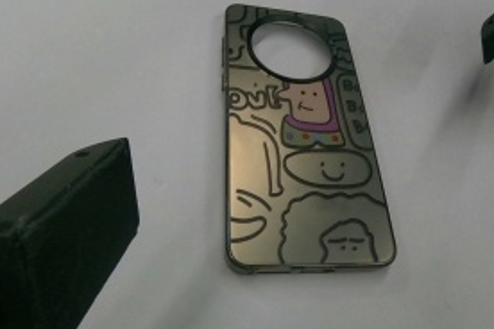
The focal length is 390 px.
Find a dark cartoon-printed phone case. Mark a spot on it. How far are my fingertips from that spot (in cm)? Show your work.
Where the fingertips would meet: at (319, 168), depth ≈ 11.2 cm
Dark cartoon-printed phone case: at (306, 204), depth ≈ 17.9 cm
Ahead = object depth - fingertip depth = 17.9 - 11.2 = 6.7 cm
Right of the fingertips ≈ 0.0 cm
Down from the fingertips ≈ 2.1 cm
Distance = √(ahead² + right² + down²) = √(6.7² + 0.0² + 2.1²) = 7.0 cm
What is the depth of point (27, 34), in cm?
20.7
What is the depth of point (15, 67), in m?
0.195
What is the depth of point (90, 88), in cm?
19.9
